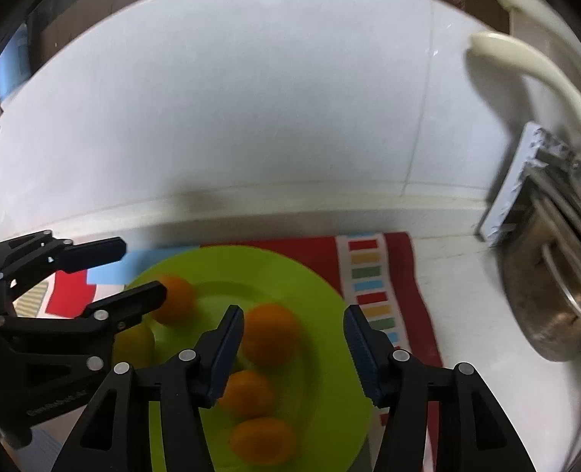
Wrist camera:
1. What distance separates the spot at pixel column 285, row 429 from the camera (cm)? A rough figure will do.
~9 cm
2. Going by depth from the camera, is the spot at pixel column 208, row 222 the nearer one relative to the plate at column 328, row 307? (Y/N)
N
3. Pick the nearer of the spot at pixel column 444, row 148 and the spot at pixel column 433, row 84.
the spot at pixel column 433, row 84
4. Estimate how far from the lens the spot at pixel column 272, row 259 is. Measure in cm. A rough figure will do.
~19 cm
